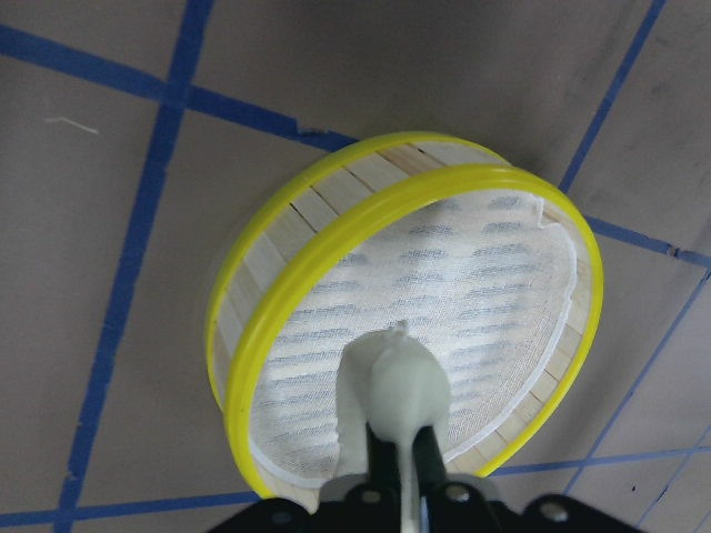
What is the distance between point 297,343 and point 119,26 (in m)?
0.159

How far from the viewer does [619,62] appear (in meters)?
0.309

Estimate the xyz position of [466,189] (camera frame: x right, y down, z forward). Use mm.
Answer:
(45, -33, 219)

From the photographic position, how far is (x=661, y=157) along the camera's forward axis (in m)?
0.366

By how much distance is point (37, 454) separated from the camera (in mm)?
259

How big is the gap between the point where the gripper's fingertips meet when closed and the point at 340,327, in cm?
11.7

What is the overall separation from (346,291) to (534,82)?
0.159 meters

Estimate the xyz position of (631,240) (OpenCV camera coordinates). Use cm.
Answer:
(21.0, -1.9, 39.7)

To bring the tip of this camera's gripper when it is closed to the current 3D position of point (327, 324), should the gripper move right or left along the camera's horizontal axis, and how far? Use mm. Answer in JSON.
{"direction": "left", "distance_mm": 29}

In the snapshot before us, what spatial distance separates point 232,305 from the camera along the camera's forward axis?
0.231 meters

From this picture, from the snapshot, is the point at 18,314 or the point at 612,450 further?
the point at 612,450

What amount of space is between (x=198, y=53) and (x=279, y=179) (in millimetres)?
65

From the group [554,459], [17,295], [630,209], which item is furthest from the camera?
[554,459]

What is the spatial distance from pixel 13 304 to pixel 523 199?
24.9cm

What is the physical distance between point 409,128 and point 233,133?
3.56 inches

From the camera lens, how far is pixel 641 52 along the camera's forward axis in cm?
31.3

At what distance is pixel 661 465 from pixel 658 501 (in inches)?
3.86

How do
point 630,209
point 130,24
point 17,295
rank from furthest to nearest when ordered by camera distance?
point 630,209 > point 17,295 > point 130,24

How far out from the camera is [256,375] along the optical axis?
21.2 cm

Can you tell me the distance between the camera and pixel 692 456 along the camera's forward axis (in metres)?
0.690

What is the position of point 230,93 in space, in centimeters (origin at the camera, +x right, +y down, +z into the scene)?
(-5.6, -7.4, 22.0)

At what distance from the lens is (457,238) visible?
0.278 metres

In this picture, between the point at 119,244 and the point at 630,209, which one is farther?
the point at 630,209

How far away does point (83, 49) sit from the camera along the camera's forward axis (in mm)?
191

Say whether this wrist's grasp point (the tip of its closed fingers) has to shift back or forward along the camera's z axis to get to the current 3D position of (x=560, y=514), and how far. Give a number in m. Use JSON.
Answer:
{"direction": "back", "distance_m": 0.058}

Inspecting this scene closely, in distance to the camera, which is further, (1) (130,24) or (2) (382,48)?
(2) (382,48)

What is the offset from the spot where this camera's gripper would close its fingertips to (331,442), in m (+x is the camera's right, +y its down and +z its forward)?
(-0.029, 0.049, 0.150)
